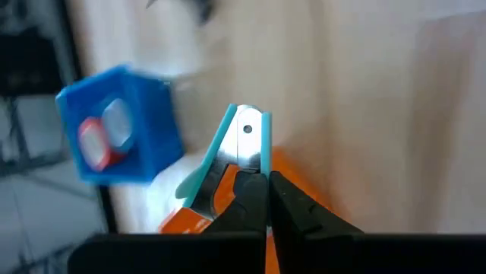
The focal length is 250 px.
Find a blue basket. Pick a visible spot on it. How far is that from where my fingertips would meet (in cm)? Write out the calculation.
Where the fingertips would meet: pixel (267, 182), depth: about 11.0 cm
Blue basket: pixel (83, 99), depth: about 27.9 cm
Ahead = object depth - fingertip depth = 27.9 - 11.0 = 16.9 cm
Right of the fingertips: about -19.5 cm
Down from the fingertips: about -6.5 cm
Distance = sqrt(ahead^2 + right^2 + down^2) = sqrt(16.9^2 + (-19.5)^2 + (-6.5)^2) = 26.6 cm
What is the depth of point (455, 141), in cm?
14.6
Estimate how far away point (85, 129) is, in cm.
26.7
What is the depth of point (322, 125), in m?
0.186
